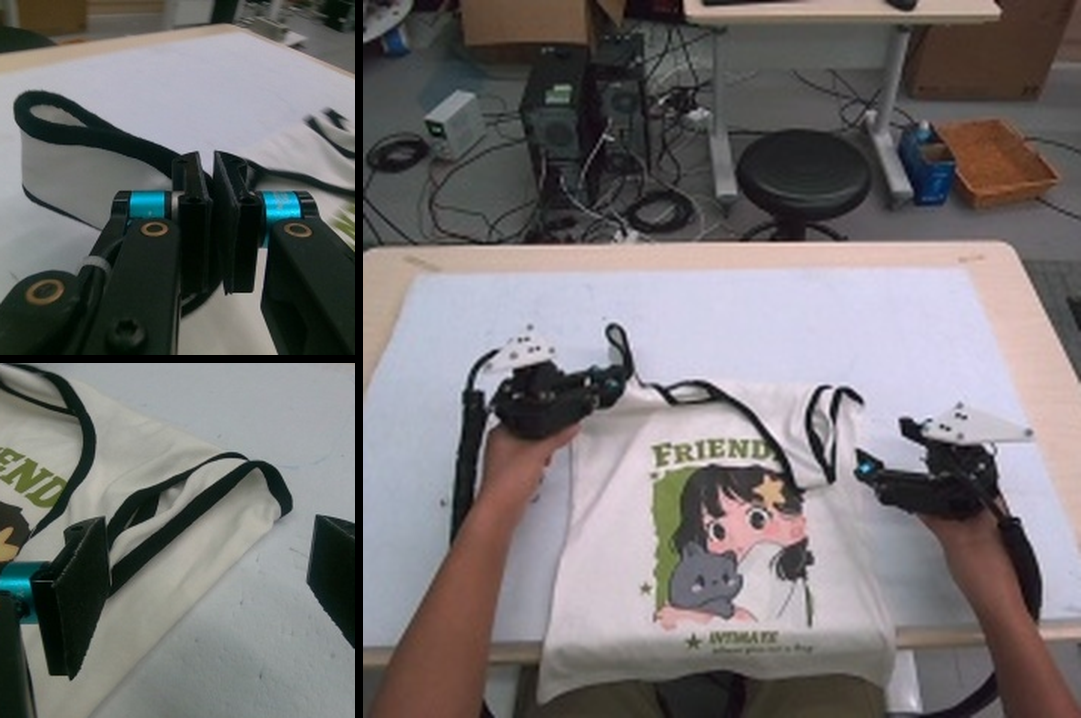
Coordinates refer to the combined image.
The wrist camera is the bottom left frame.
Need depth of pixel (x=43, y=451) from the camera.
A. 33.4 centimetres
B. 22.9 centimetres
B
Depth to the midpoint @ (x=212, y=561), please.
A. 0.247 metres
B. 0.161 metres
B
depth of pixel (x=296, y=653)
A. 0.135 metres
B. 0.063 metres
A
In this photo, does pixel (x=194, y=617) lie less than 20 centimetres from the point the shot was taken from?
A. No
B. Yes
B
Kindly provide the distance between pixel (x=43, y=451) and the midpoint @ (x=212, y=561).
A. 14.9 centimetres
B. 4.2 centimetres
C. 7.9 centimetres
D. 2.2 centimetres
A
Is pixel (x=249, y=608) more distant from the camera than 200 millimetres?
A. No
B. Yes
A
